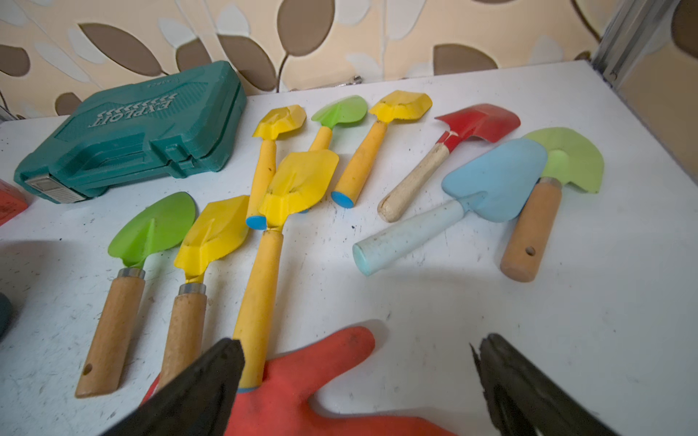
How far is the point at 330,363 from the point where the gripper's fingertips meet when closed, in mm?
80

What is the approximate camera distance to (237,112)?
0.368 m

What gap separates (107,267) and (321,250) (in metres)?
0.231

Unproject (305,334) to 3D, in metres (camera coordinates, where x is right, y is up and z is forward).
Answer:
(-0.038, -0.087, 0.187)

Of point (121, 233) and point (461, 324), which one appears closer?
point (461, 324)

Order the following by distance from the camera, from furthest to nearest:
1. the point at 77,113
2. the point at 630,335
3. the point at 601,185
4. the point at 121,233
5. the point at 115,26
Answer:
the point at 115,26, the point at 77,113, the point at 121,233, the point at 601,185, the point at 630,335

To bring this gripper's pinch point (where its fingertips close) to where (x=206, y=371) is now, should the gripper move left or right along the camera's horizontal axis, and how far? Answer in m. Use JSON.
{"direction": "left", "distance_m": 0.047}

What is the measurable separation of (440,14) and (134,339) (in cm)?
47.9

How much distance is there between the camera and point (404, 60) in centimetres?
37.6

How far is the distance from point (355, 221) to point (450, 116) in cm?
15.0

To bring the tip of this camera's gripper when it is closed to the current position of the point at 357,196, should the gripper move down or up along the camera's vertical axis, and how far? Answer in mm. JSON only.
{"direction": "up", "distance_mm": 66}

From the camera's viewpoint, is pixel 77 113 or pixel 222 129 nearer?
pixel 222 129

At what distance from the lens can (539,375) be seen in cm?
6.9

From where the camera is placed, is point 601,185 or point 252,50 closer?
point 601,185

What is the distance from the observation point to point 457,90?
33.4cm

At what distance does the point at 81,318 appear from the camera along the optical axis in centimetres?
22.6

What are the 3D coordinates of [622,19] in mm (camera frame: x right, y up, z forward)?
(334, 226, 303)

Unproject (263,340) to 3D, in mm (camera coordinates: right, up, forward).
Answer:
(-63, -82, 169)

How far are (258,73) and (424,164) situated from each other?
0.353 meters

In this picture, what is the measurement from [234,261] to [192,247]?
37mm

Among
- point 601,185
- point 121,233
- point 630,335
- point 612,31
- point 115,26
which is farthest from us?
point 115,26

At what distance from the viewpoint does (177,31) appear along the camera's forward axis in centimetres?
38.6

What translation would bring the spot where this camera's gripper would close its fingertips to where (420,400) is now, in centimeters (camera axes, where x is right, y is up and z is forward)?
(4.0, -5.9, 5.8)

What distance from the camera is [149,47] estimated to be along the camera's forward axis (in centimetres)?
41.0

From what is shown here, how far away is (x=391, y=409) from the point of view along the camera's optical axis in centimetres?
15.3

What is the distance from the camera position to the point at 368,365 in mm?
168

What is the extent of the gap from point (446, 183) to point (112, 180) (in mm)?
391
